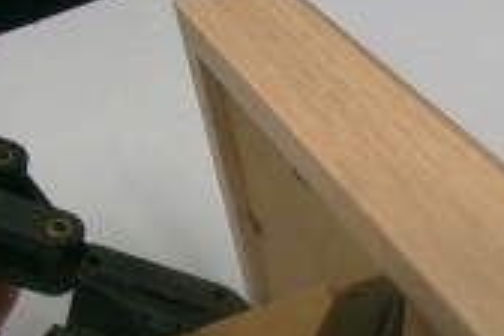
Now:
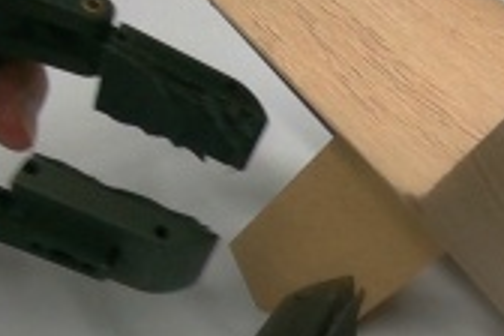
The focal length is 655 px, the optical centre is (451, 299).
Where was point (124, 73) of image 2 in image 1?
moved
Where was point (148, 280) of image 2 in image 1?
moved
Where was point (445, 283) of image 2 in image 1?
out of view
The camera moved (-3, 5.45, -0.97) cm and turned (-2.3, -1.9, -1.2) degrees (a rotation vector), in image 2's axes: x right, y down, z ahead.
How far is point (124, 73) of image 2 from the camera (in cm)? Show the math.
In image 1: it moved, so can't triangulate
Depth by eye ≈ 15.7 cm
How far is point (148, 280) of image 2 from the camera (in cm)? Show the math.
In image 1: it moved, so can't triangulate
Depth by eye ≈ 14.4 cm
